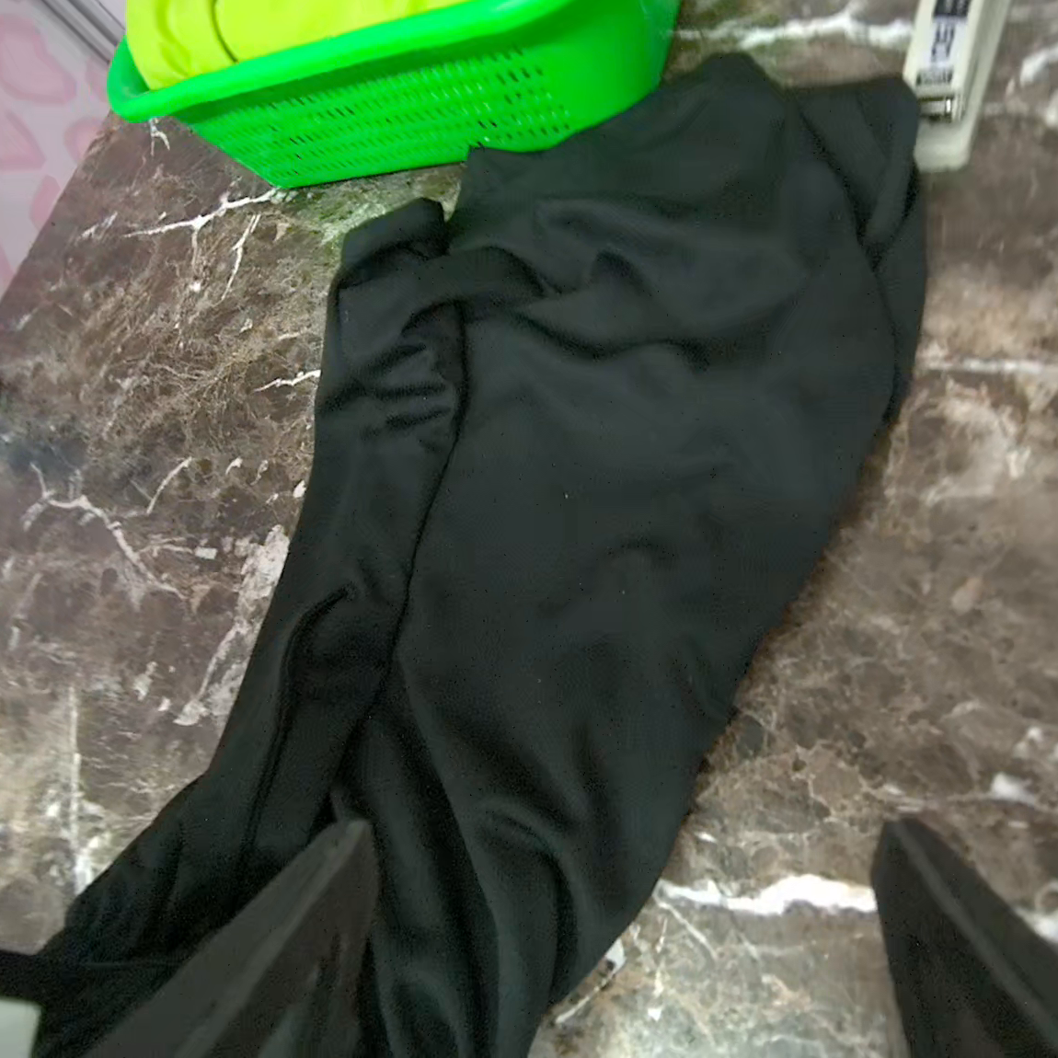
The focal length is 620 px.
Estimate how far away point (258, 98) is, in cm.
34.8
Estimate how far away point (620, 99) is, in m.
0.321
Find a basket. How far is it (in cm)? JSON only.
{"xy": [502, 71], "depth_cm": 30.1}
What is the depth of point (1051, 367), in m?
0.222
